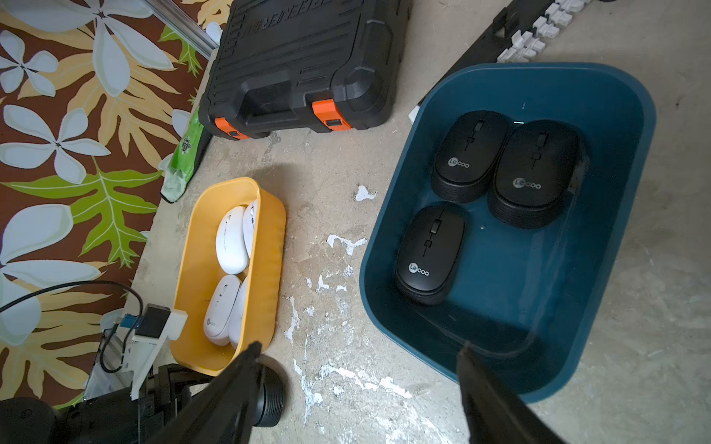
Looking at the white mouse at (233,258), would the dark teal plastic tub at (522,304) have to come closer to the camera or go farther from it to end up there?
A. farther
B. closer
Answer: A
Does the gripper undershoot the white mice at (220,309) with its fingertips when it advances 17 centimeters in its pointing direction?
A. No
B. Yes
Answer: B
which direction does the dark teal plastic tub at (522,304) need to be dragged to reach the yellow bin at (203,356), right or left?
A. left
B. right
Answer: A
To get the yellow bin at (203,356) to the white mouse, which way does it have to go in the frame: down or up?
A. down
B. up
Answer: B
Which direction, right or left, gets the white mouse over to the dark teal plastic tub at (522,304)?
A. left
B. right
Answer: B
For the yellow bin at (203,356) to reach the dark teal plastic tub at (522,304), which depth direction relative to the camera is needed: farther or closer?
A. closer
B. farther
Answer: A
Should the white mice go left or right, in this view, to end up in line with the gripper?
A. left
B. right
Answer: B
